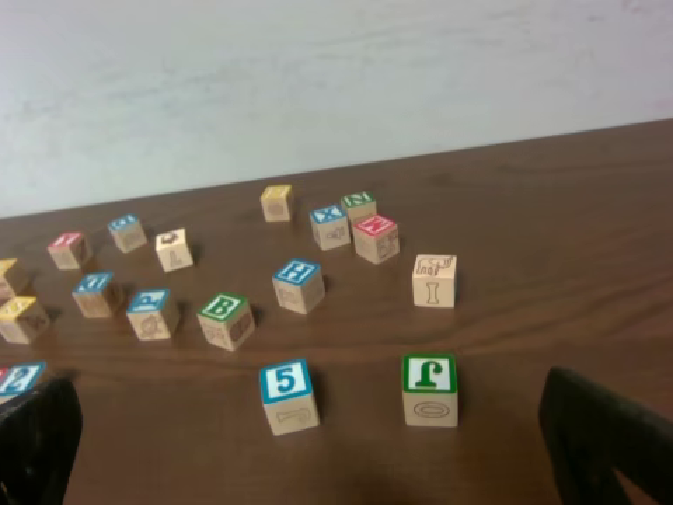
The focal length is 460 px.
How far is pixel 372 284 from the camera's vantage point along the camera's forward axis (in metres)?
0.393

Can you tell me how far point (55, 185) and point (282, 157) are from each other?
1.091 feet

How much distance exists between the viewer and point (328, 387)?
0.306m

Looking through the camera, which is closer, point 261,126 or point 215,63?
point 215,63

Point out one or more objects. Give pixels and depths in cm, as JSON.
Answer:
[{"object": "green block", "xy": [431, 389], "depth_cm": 25.8}]

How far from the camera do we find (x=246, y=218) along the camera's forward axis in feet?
1.734

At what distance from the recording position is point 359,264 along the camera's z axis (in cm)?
42.0

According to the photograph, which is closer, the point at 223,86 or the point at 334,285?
the point at 334,285

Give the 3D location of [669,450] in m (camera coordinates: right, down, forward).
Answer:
(0.046, 0.028, 0.067)

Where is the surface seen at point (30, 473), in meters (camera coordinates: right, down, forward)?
(-0.052, 0.038, 0.074)

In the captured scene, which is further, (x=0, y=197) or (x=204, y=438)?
(x=0, y=197)

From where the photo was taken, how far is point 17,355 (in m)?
0.375

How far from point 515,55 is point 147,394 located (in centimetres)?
53.3

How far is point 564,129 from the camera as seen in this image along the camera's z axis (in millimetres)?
597

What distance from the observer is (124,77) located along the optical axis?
54.5 centimetres

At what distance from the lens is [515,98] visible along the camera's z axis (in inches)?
22.63

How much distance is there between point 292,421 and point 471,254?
0.729ft

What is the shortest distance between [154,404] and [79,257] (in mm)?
255
